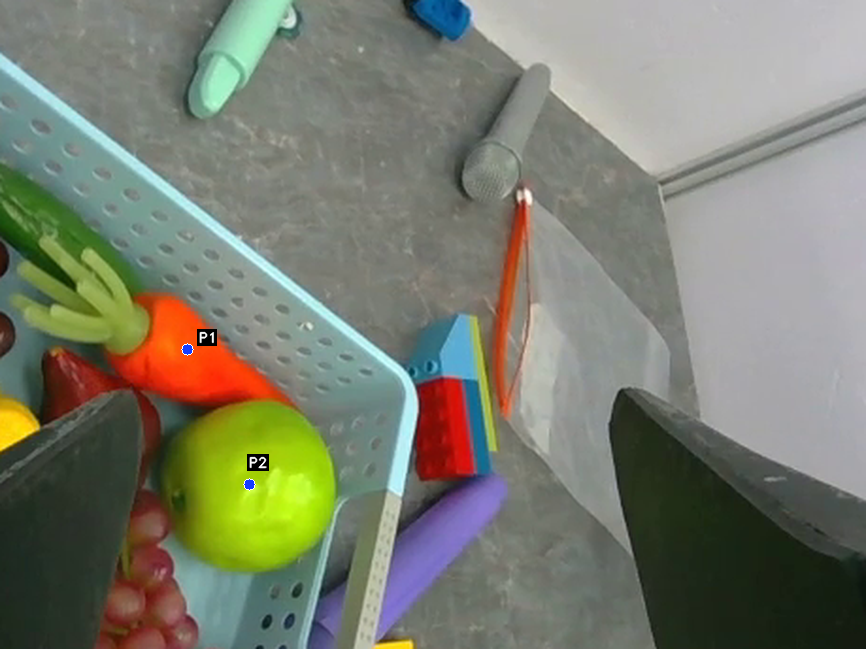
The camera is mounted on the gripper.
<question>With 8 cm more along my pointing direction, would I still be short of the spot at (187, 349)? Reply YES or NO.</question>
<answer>YES.</answer>
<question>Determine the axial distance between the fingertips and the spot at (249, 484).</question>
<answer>Around 8.1 cm.</answer>
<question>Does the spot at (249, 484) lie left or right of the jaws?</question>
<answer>Left.</answer>
